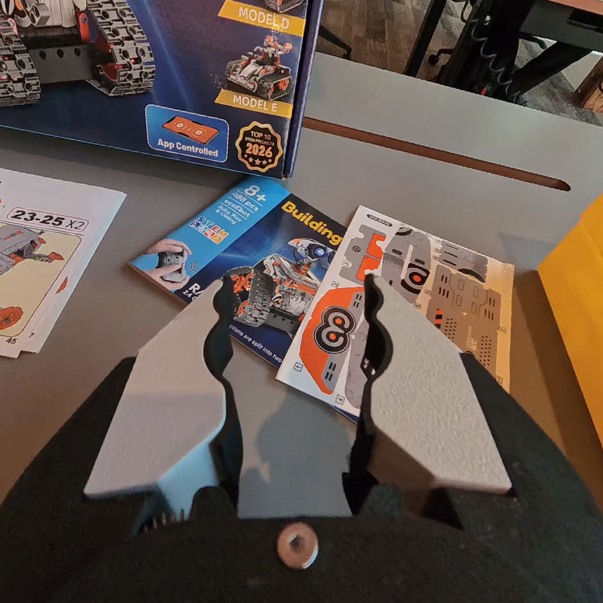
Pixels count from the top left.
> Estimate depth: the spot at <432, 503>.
Approximately 6.3 centimeters.
